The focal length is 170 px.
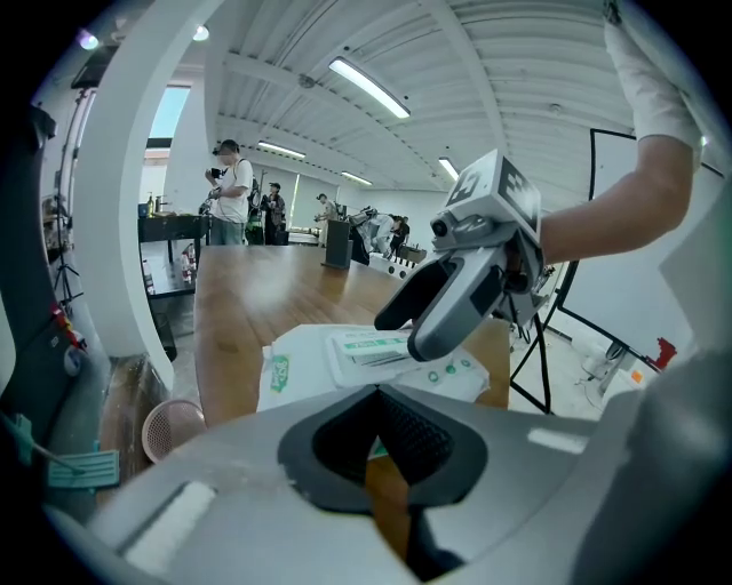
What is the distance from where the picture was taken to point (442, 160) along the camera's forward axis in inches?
96.28

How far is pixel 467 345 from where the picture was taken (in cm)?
27.2

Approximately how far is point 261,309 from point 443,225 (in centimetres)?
27.2

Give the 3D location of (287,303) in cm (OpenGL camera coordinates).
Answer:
(-14.1, -1.4, -28.2)

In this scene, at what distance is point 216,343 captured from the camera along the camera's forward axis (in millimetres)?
153

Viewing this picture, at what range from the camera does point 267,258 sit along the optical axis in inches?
20.86

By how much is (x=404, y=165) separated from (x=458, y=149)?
5.076 ft

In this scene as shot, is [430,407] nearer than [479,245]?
Yes

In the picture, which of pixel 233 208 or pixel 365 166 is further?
pixel 365 166

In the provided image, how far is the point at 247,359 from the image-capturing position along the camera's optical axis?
0.493 feet

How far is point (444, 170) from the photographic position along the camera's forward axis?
331.3 cm

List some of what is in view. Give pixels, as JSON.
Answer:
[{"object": "pack", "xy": [343, 358]}]

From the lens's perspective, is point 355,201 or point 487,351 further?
point 355,201

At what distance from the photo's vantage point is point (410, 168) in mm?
3668

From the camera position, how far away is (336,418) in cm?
6.9

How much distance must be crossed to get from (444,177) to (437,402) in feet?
16.496

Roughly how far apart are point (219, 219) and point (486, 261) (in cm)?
217.3

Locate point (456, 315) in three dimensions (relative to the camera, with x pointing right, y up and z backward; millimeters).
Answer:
(52, -12, -96)
